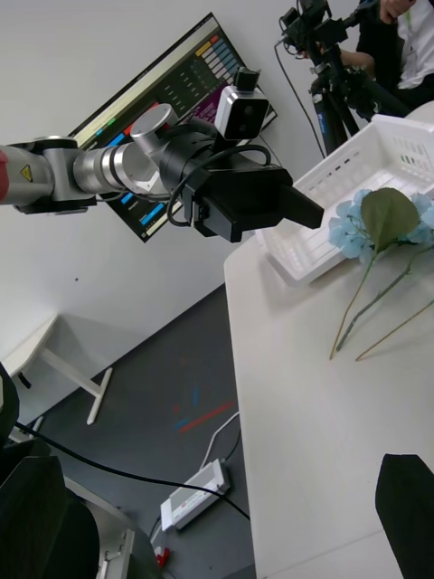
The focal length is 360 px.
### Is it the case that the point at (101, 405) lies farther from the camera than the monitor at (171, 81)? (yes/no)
Yes

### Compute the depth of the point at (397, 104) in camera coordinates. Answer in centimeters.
Approx. 102.5 cm

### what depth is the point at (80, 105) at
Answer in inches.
Approx. 86.2 in

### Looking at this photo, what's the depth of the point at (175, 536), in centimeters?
Approx. 148.5 cm

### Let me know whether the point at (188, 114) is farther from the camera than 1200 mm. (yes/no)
Yes

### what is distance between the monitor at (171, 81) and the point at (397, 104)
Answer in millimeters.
Approx. 1313 mm

